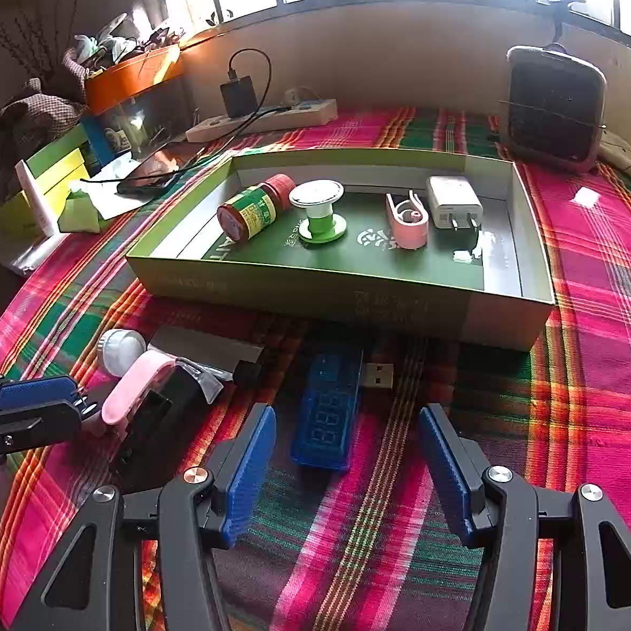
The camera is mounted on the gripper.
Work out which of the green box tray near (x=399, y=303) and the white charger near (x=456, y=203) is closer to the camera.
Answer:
The green box tray
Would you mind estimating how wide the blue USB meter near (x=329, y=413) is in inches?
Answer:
About 0.9 inches
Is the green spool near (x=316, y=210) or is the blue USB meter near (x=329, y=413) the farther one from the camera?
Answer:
The green spool
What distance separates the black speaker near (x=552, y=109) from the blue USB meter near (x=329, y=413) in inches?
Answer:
About 13.6 inches
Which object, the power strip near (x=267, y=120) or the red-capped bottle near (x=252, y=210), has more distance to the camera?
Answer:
The power strip
